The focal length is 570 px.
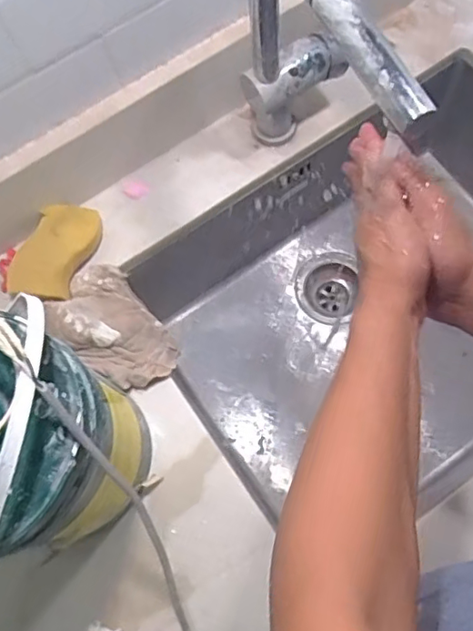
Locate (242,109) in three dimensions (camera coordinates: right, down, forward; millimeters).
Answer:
(9, -252, 704)

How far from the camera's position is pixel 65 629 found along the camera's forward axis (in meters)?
0.54

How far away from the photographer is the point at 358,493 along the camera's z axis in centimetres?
29.5

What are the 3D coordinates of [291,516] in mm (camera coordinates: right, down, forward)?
(28, 102, 283)

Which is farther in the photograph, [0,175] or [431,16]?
[431,16]

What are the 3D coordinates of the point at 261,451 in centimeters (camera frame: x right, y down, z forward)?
(3.6, 19.0, 78.5)

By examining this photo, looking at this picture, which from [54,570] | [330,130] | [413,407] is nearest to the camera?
[413,407]

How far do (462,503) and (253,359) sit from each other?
373 millimetres

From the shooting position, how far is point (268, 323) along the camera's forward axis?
33.79 inches

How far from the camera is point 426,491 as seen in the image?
0.73 m

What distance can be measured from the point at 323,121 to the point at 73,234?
13.05 inches

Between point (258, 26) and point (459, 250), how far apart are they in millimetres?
293

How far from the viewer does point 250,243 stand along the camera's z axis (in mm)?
778

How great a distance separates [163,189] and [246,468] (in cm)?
38.7

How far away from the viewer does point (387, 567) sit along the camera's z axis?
27.4 centimetres

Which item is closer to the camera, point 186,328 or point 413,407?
point 413,407

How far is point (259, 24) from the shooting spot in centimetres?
53.5

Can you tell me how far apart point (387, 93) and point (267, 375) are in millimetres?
522

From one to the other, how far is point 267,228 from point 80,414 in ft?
1.34

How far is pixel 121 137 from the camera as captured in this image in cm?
67.2

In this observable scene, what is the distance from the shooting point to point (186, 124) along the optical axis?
27.14 inches

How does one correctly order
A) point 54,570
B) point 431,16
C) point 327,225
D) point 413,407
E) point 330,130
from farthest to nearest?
1. point 327,225
2. point 431,16
3. point 330,130
4. point 54,570
5. point 413,407

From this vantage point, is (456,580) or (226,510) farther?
(226,510)
